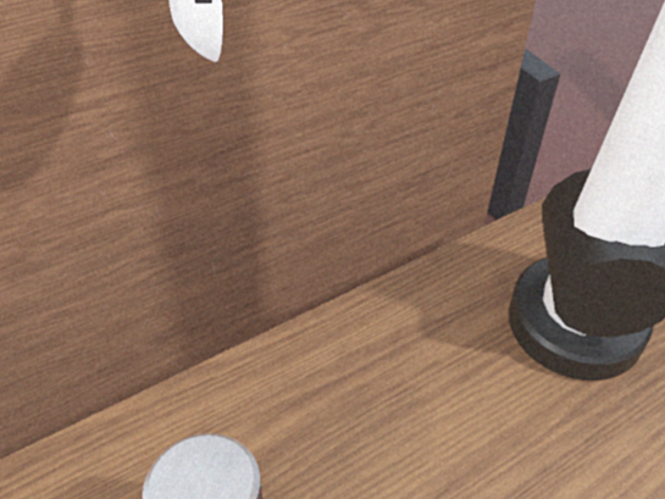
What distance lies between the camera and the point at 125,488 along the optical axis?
23.53 inches

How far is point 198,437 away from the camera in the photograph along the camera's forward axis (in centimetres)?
50.6

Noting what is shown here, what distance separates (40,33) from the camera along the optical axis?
0.605 meters

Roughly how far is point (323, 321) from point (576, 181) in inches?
10.65

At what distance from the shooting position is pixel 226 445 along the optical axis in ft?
1.647

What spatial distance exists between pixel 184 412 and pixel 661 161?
1.434 ft

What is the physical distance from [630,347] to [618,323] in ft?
0.160

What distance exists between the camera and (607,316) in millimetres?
612

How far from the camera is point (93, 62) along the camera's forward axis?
0.645 metres

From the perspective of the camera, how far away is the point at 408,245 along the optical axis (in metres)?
1.104

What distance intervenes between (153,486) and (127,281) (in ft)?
1.269

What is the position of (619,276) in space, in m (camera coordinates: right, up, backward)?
(0.231, -0.022, -0.574)

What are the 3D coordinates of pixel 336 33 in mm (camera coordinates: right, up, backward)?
(4, 224, -765)

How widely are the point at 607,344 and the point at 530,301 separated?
0.080 meters

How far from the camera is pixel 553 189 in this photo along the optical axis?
655 mm

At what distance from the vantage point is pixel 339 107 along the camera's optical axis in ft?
2.748

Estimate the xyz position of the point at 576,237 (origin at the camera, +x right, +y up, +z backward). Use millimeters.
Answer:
(204, 10, -598)
